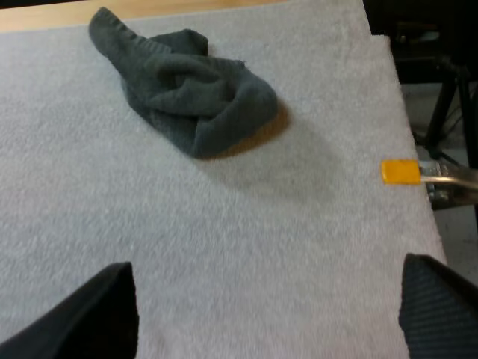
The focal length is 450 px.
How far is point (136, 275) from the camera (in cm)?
40.9
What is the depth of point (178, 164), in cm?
47.2
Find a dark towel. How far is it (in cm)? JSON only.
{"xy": [205, 101], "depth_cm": 43.9}
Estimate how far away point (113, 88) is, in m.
0.543
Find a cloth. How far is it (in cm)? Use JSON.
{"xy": [266, 252], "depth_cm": 40.8}
